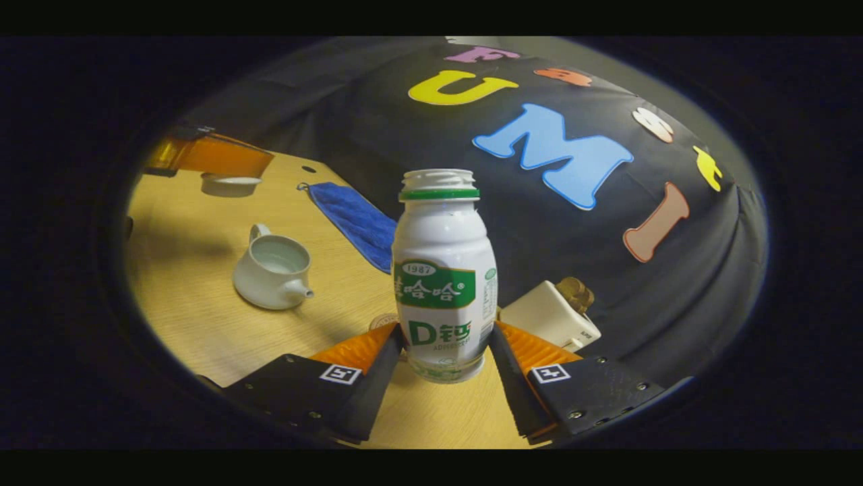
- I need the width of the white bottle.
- ~5.5 centimetres
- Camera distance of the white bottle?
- ~9.4 centimetres
